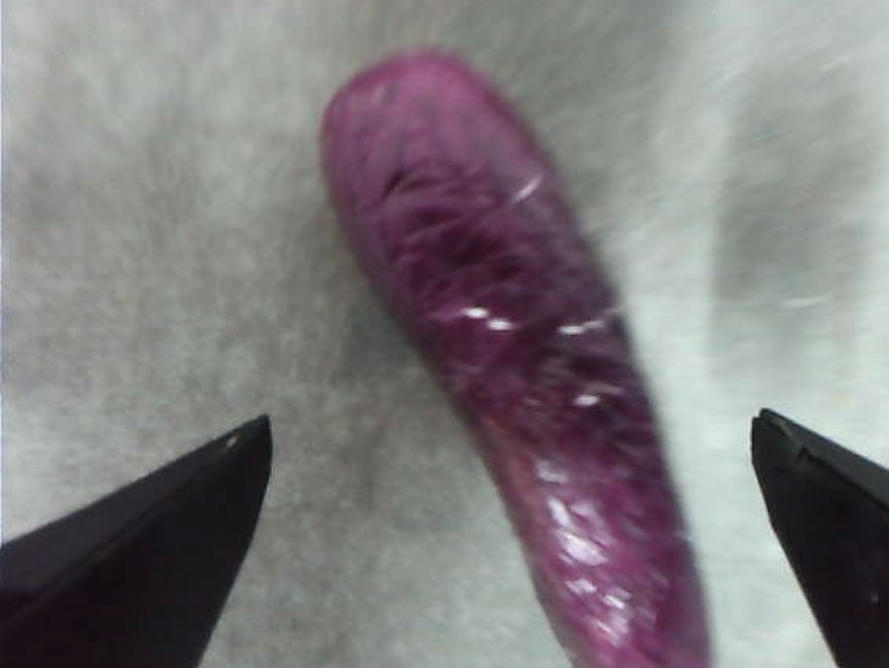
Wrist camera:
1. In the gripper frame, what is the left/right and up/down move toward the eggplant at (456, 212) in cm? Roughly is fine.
left by 1 centimeter, up by 4 centimeters
